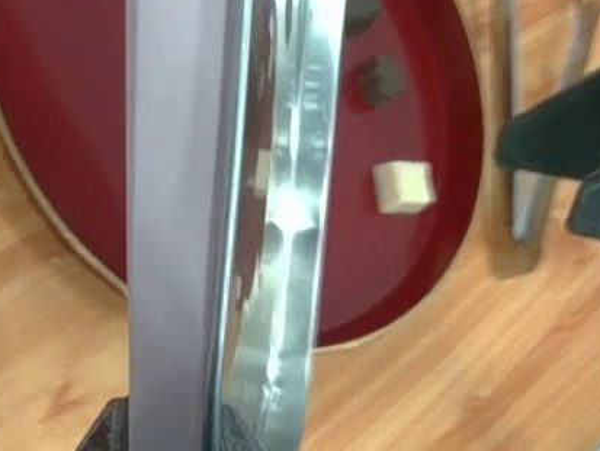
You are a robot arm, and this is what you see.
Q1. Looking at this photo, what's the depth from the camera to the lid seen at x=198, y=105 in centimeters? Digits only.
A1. 9.9

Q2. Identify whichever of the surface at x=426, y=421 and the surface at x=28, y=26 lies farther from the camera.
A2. surface at x=426, y=421

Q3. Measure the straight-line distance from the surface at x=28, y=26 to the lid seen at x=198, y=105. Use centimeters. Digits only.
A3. 36.5

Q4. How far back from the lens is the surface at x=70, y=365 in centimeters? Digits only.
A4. 40.9

